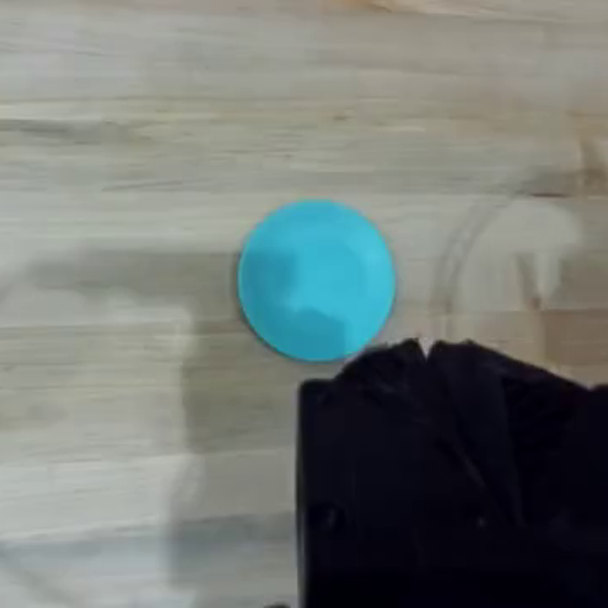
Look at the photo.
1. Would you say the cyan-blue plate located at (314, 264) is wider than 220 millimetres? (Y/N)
N
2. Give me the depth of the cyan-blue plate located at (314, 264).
445 millimetres
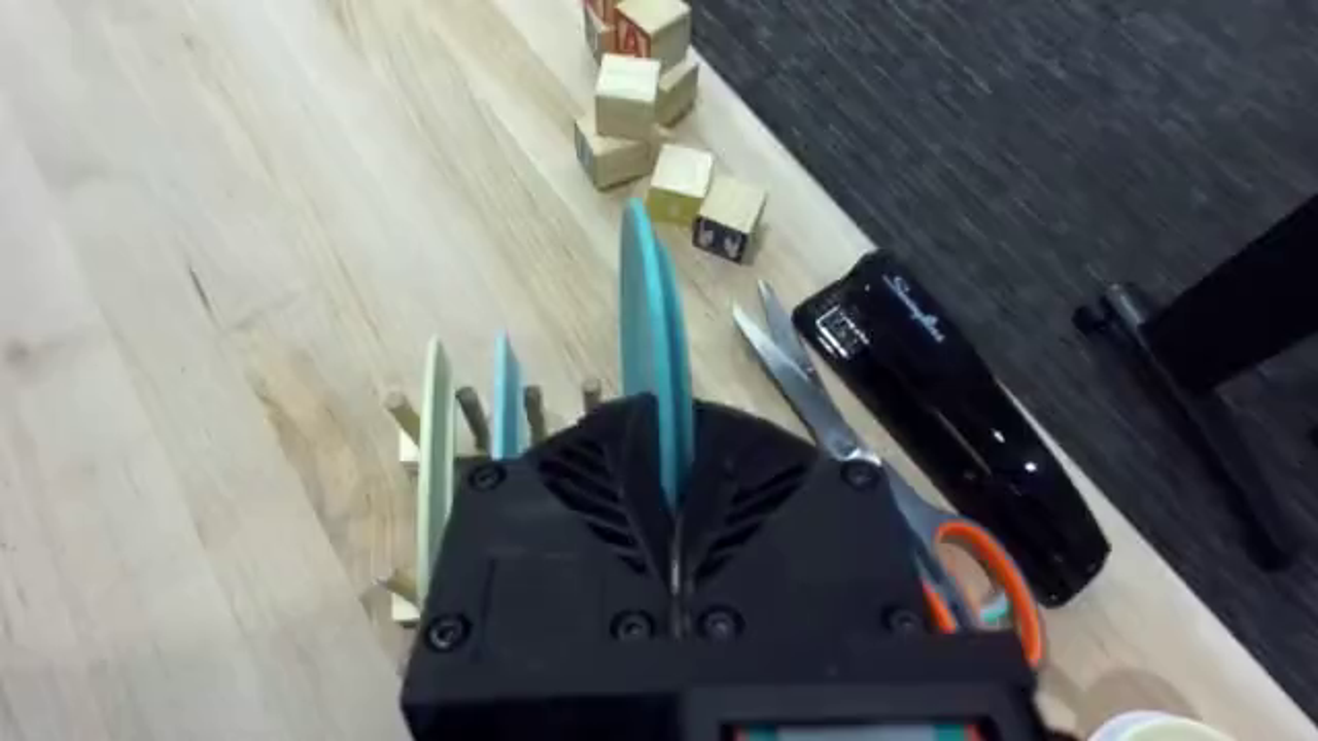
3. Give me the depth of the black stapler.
347 millimetres
